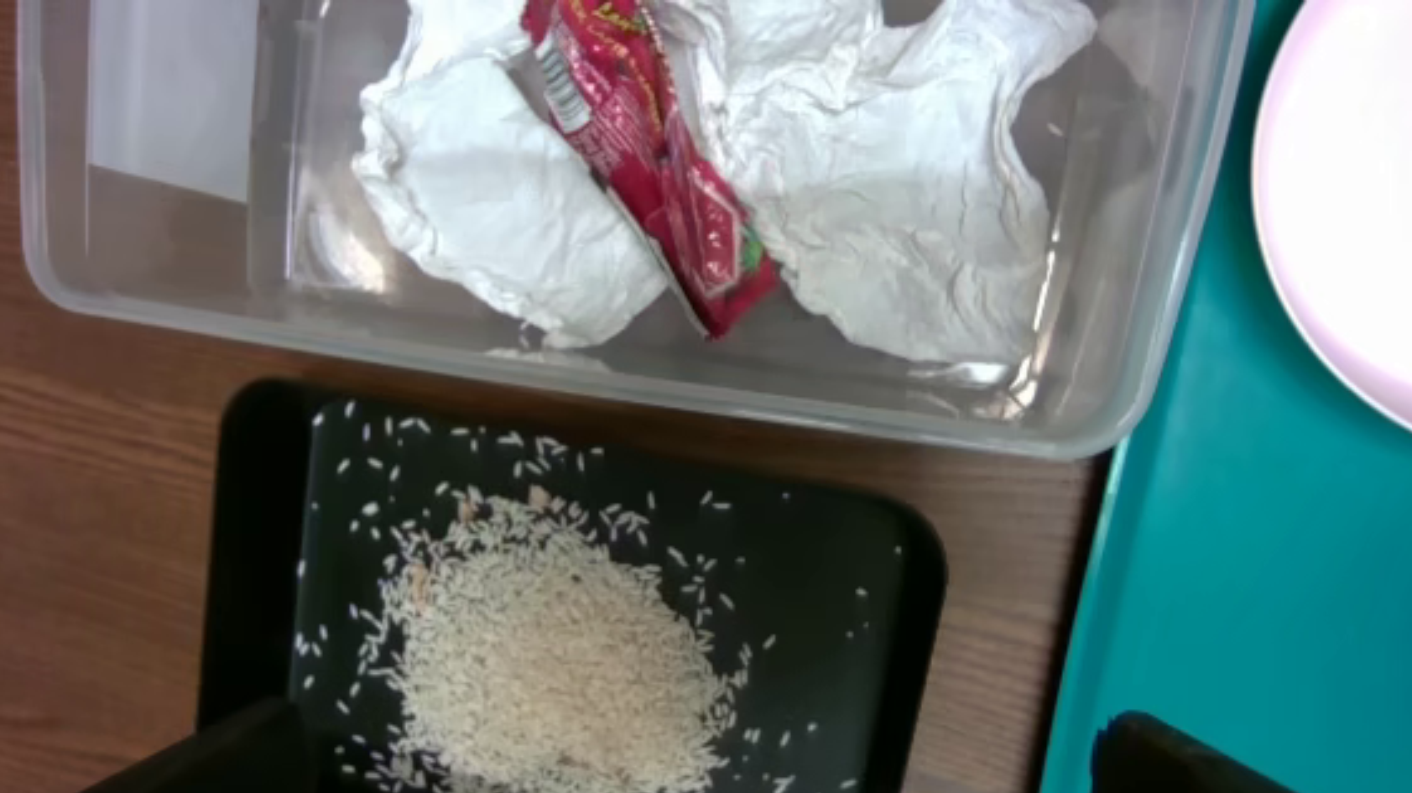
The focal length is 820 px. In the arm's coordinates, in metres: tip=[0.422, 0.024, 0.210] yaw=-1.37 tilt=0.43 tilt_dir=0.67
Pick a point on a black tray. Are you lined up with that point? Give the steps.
Black tray: pixel (824, 542)
Going straight down, the gripper lands at: (818, 504)
Gap right in the image ≈ 0.003 m
Gap up in the image ≈ -0.015 m
Image right, in the arm's axes = (cos(yaw), sin(yaw)) = (cos(-1.37), sin(-1.37)) = (0.199, -0.980)
Image up, in the arm's axes = (-sin(yaw), cos(yaw)) = (0.980, 0.199)
Move = gap right · image right + gap up · image up = 0.003 · (0.199, -0.980) + (-0.015) · (0.980, 0.199) = (-0.014, -0.006) m
Goal = tip + move = (0.422, 0.024) + (-0.014, -0.006) = (0.408, 0.018) m
Length of the move = √((-0.014)² + (-0.006)²) = 0.015 m
Lined up (within 0.02 m)? 0.015 < 0.02, so yes
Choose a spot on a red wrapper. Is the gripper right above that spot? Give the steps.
Red wrapper: pixel (607, 74)
Going straight down, the gripper lands at: (818, 504)
Gap right in the image ≈ -0.070 m
Gap up in the image ≈ 0.145 m
Image right, in the arm's axes = (cos(yaw), sin(yaw)) = (cos(-1.37), sin(-1.37)) = (0.199, -0.980)
Image up, in the arm's axes = (-sin(yaw), cos(yaw)) = (0.980, 0.199)
Move = gap right · image right + gap up · image up = -0.070 · (0.199, -0.980) + 0.145 · (0.980, 0.199) = (0.128, 0.097) m
Goal = tip + move = (0.422, 0.024) + (0.128, 0.097) = (0.550, 0.121) m
Length of the move = √(0.128² + 0.097²) = 0.161 m
Lined up (within 0.02 m)? 0.161 ≥ 0.02, so no
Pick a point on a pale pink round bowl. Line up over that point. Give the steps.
Pale pink round bowl: pixel (1385, 114)
Going straight down, the gripper lands at: (818, 504)
Gap right in the image ≈ 0.170 m
Gap up in the image ≈ 0.128 m
Image right, in the arm's axes = (cos(yaw), sin(yaw)) = (cos(-1.37), sin(-1.37)) = (0.199, -0.980)
Image up, in the arm's axes = (-sin(yaw), cos(yaw)) = (0.980, 0.199)
Move = gap right · image right + gap up · image up = 0.170 · (0.199, -0.980) + 0.128 · (0.980, 0.199) = (0.159, -0.141) m
Goal = tip + move = (0.422, 0.024) + (0.159, -0.141) = (0.581, -0.117) m
Length of the move = √(0.159² + (-0.141)²) = 0.213 m
Lined up before the move (within 0.02 m)? 0.213 ≥ 0.02, so no
